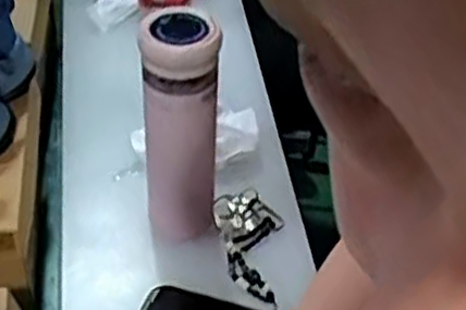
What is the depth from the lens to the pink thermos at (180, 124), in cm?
74.1
